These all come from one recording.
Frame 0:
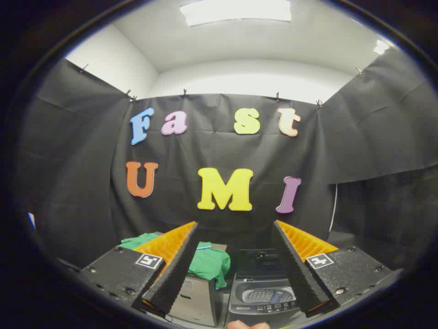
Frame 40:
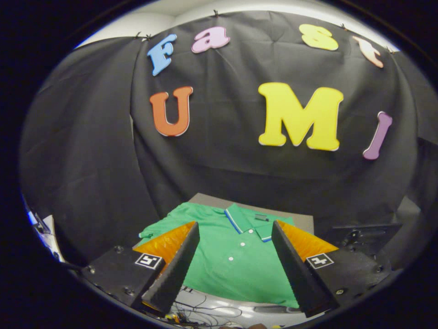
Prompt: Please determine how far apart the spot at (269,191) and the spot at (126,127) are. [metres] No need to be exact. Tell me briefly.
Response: Estimated: 0.94 m.

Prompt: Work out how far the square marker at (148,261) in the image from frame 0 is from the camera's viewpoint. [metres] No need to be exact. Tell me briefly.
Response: Looks like 0.06 m.

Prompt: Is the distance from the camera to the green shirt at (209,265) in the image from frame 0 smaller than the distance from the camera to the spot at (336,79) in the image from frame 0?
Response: Yes.

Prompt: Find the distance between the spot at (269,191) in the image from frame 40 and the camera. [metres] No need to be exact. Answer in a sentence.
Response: The camera is 0.75 m from the spot at (269,191) in the image from frame 40.

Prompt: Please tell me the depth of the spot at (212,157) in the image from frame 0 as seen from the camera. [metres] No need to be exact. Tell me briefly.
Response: 0.98 m.

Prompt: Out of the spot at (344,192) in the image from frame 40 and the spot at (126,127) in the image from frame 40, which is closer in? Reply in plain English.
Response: Looks like the spot at (344,192) in the image from frame 40.

